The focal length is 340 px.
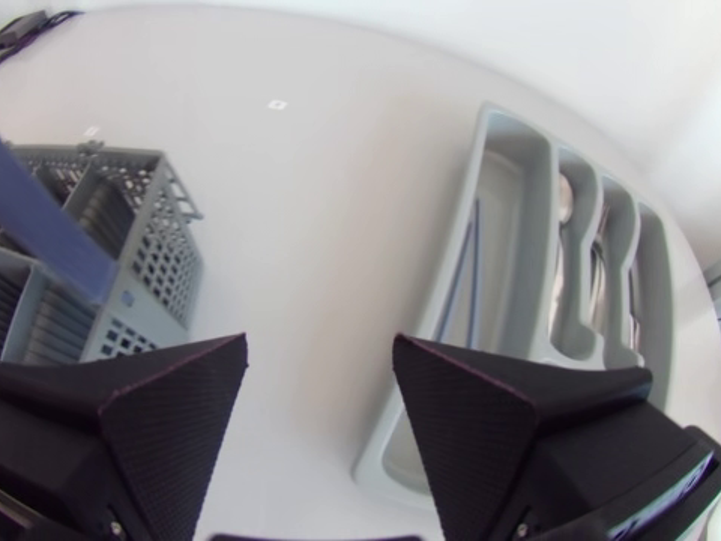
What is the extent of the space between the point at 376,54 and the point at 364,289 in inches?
14.21

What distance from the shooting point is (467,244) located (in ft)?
0.964

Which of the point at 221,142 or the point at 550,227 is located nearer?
the point at 550,227

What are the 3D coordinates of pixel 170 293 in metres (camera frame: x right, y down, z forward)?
(-0.115, 0.015, 0.185)

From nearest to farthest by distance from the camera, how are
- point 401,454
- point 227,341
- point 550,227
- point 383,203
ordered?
point 227,341 < point 401,454 < point 550,227 < point 383,203

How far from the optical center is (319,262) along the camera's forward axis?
0.265 meters

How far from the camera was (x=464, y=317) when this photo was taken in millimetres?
263

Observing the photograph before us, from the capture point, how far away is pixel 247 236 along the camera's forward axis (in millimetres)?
264

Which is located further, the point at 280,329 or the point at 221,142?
the point at 221,142

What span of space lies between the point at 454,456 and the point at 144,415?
0.235 ft

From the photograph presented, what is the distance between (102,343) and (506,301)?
0.927ft

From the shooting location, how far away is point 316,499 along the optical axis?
18.9cm

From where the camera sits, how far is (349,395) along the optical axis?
225mm

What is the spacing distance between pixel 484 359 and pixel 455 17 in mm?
548

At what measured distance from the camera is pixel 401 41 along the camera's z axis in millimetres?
457

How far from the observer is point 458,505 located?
7.1 centimetres

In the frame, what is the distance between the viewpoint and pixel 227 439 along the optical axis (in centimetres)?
19.7

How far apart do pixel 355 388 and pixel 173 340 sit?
0.126 meters

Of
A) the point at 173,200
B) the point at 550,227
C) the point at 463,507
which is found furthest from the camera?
the point at 550,227

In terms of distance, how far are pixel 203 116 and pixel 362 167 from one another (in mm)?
186

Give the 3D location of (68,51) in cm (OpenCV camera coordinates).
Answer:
(-55.4, -42.3, 37.0)

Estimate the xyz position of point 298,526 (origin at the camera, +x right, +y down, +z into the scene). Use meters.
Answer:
(-0.036, 0.172, 0.178)

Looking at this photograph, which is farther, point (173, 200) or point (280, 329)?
point (280, 329)
